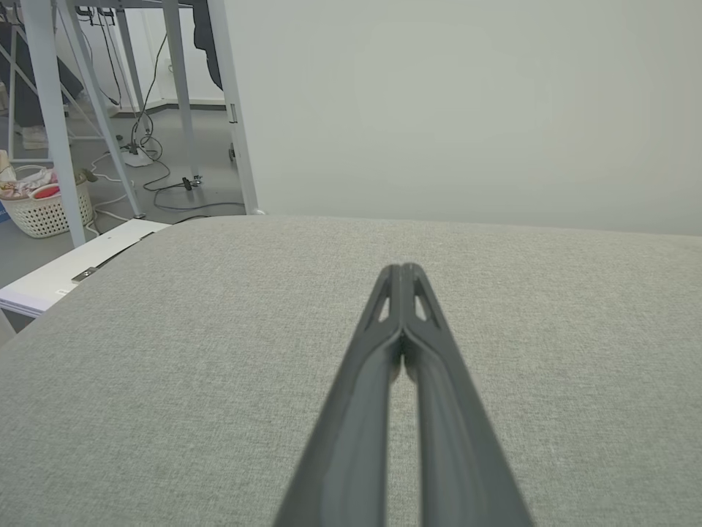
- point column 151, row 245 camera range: 46.0 cm
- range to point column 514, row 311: 29.9 cm
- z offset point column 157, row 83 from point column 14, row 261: 143.9 cm
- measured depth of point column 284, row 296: 33.6 cm
